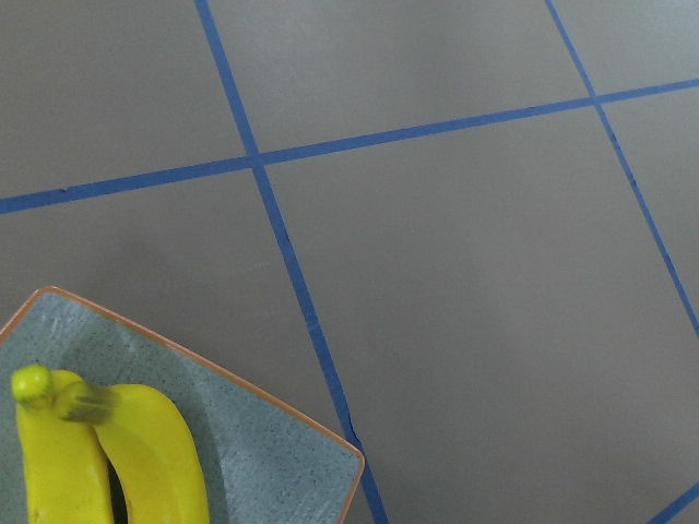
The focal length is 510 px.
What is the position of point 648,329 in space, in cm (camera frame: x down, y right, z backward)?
(6.6, 30.1, -51.0)

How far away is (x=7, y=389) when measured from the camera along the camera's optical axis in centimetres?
25.6

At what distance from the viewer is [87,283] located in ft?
1.092

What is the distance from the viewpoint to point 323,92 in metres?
0.439

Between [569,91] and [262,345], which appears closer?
[262,345]

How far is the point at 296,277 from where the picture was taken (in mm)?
387

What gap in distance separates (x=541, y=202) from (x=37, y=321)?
1.425 ft

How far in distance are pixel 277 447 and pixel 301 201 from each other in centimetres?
19.1

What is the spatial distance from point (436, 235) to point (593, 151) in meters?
0.235

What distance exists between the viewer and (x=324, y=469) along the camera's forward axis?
30.0cm

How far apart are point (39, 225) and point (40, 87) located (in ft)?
0.333

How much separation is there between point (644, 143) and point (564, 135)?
4.85 inches

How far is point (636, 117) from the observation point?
59.0 centimetres

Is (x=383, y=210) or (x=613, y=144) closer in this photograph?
(x=383, y=210)

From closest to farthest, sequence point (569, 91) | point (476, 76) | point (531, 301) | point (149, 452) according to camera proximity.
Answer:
point (149, 452) → point (531, 301) → point (476, 76) → point (569, 91)

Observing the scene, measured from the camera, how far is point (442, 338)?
42.1 centimetres

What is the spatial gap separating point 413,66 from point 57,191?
32.7cm

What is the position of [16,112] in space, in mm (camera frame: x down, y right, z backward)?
(-103, -226, -343)

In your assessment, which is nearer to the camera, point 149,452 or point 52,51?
point 149,452

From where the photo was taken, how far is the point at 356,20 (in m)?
0.473

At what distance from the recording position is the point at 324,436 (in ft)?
0.995

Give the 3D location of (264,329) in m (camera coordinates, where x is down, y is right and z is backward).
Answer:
(0.047, -0.061, -0.368)

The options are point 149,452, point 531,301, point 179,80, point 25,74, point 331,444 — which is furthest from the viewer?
point 531,301
